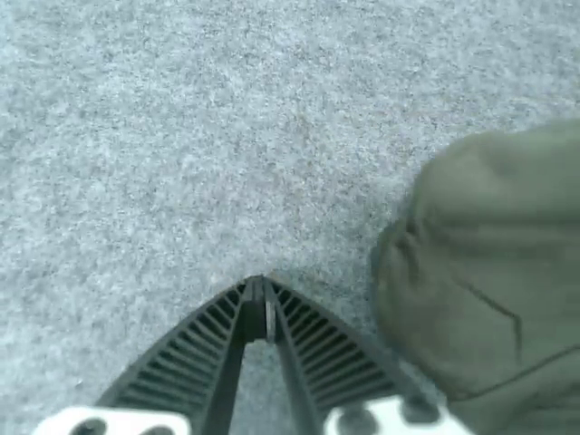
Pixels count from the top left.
1. the depth at point <80, 216> (centimetres)?
17.1 centimeters
2. Which one's nearer, point <532, 346> or point <172, 343>?
point <172, 343>
3. Depth of point <398, 402> from the viewer (centimetres)?
7.6 centimeters
4. If I'm looking through this camera, how far away is point <161, 228> (centimetres)?
17.3 centimeters
5. I need to know which of point <188, 285> and point <286, 34> is farther from the camera.
point <286, 34>
